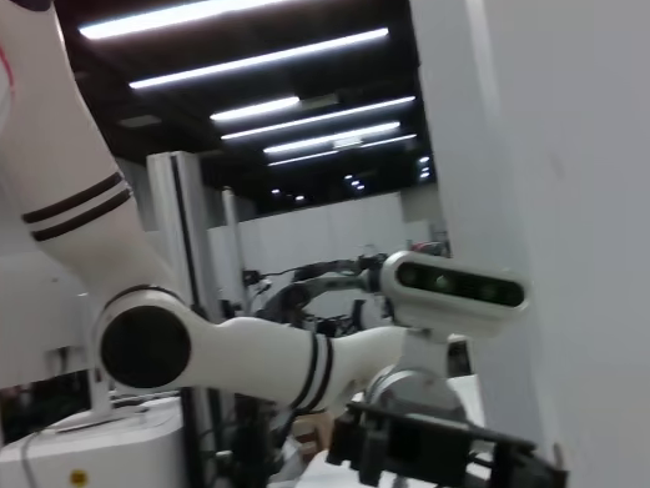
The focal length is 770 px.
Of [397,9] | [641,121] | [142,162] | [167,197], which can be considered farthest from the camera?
[142,162]

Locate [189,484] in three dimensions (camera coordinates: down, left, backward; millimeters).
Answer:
(435, 245, -1408)

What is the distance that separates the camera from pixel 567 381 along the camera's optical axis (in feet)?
2.596

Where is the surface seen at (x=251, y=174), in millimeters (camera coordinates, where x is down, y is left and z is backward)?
(-590, 620, -6531)

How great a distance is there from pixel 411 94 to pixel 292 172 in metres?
1.167

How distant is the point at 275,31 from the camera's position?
17.113 feet

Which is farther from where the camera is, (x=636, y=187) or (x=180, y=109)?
(x=180, y=109)

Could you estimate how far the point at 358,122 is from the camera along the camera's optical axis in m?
6.381

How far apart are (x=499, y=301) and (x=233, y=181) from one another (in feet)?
20.098

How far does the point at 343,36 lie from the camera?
5.442m

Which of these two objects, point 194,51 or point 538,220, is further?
point 194,51

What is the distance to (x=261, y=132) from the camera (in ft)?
21.237

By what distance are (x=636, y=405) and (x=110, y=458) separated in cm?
90.9

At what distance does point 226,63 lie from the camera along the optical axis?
18.062 ft

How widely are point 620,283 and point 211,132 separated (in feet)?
19.597

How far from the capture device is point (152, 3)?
15.006ft

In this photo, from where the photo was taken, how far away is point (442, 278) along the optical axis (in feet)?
1.706

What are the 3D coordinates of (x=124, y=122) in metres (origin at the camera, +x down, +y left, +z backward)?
(-0.948, 1.569, -6.101)

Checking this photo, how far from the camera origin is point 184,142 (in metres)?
6.541

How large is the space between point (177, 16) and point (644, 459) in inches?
173.81

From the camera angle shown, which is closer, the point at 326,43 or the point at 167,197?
the point at 167,197

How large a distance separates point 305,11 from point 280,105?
4.672 feet

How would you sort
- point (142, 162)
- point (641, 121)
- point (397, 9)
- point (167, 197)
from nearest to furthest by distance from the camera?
point (641, 121) → point (167, 197) → point (397, 9) → point (142, 162)
